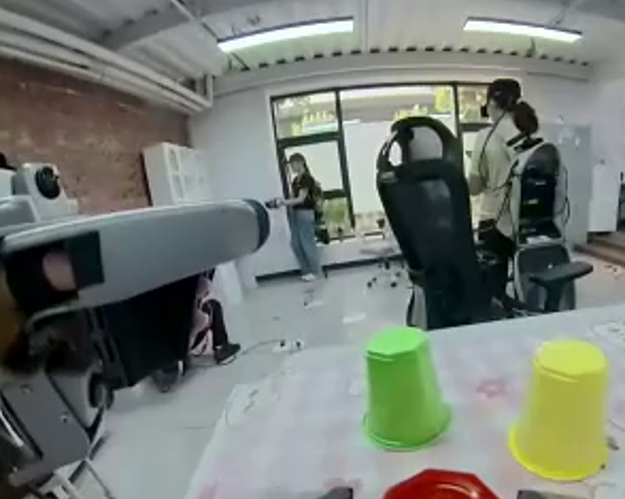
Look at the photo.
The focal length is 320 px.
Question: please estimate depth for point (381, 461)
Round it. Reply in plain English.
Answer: Close to 19cm.

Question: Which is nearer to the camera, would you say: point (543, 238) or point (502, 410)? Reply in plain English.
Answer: The closer one is point (502, 410).

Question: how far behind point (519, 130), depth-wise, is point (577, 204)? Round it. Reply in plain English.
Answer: Roughly 227cm farther from the camera.

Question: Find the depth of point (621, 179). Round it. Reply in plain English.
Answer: 353cm, roughly.

